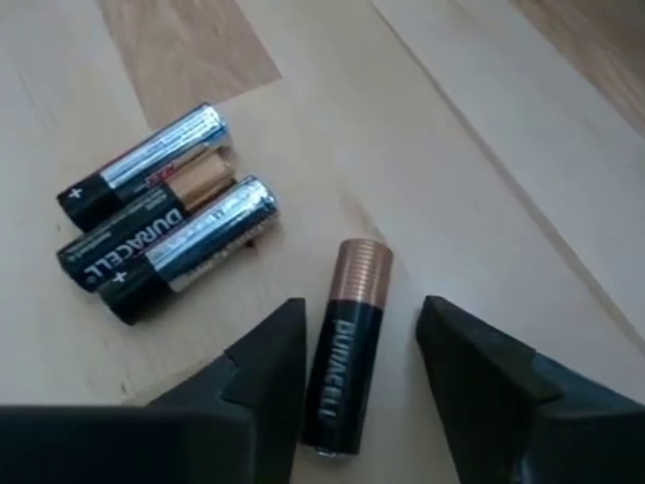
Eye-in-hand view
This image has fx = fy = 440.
Pick the black-and-copper battery at pixel (x=341, y=369) as your reference: is the Duracell battery at pixel (x=192, y=136) to the left or to the right in the frame?
Left.
The Duracell battery at pixel (x=192, y=136): which way does the copper-topped battery at pixel (x=363, y=262) have to move to get there, right or left?
Left.
Can you tell me if the copper-topped battery at pixel (x=363, y=262) is too wide for a gripper that opens to 30 millimeters?
Nope.
Given a maximum jaw aperture of 24 millimeters, is the black-and-copper battery at pixel (x=341, y=369) narrow enough to be grasped between the jaws?
Yep.
To get the black-and-copper battery at pixel (x=341, y=369) onto the copper-topped battery at pixel (x=363, y=262), is the required image direction down or up?
Up.
Is the Duracell battery at pixel (x=192, y=136) narrow enough relative to a 30 millimeters gripper opening?
Yep.
If the robot picked up the Duracell battery at pixel (x=192, y=136), which way would it have to carry it in the image to reach the copper-topped battery at pixel (x=363, y=262), down or up?
Down.
